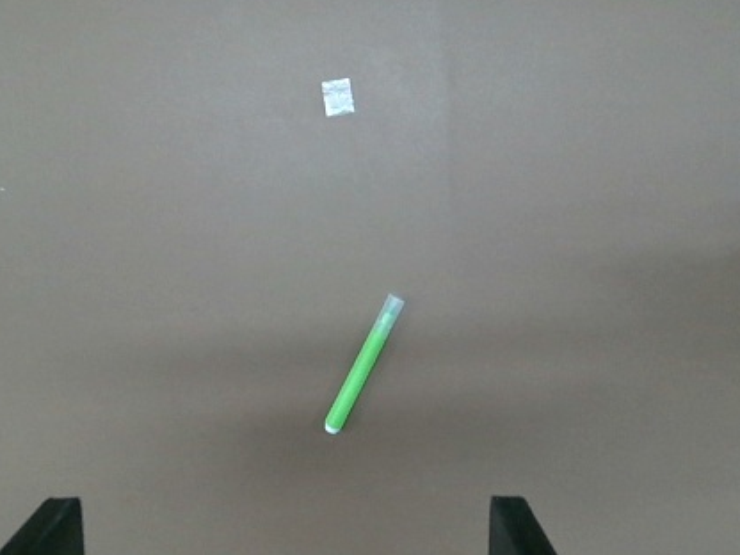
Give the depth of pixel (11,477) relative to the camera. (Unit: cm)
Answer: Roughly 61.2 cm
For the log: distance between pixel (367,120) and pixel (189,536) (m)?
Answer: Roughly 0.403 m
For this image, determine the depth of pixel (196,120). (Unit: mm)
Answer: Roughly 577 mm
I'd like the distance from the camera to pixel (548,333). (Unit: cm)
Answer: Roughly 60.5 cm
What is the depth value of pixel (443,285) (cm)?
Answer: Roughly 59.8 cm
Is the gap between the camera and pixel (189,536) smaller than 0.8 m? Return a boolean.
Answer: True
